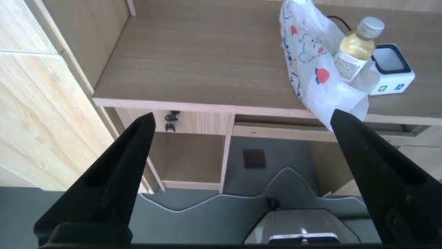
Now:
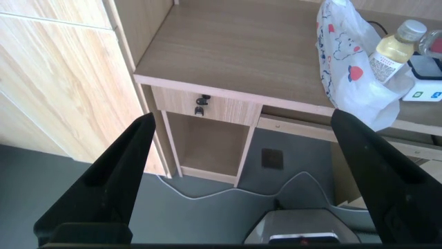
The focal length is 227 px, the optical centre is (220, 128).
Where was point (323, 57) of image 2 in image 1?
[289, 58]
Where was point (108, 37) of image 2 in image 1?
[55, 62]
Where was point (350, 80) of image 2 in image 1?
[318, 83]
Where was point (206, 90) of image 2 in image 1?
[174, 106]
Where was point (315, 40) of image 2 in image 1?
[280, 40]
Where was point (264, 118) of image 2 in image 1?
[239, 126]
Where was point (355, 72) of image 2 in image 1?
[322, 74]
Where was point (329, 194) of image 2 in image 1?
[312, 186]
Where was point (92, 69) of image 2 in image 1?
[44, 97]
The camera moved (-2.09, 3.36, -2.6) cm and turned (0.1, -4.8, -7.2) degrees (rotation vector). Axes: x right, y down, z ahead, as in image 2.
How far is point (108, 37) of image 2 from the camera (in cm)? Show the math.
In image 1: (55, 62)
Lens distortion: small
Corrected for the turn = (55, 62) rotated by (-0.1, 4.8, 7.2) degrees = (91, 48)
Parallax in x = 91 - 108 = -17 px
Pixels from centre = 91 - 220 = -129 px
Depth = (focal length * move right - pixels from centre * move ahead) / parallax = (227 * (-2.09) - (-129) * (-2.6)) / (-17) = (-474.43 - 335.4) / (-17) = -809.83 / (-17) = 47.6 cm
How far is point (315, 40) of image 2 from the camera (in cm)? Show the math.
In image 1: (280, 40)
Lens distortion: small
Corrected for the turn = (280, 40) rotated by (-0.1, 4.8, 7.2) degrees = (312, 48)
Parallax in y = 48 - 40 = 8 px, too small to triangulate
Estimated depth ~ 65.5 cm
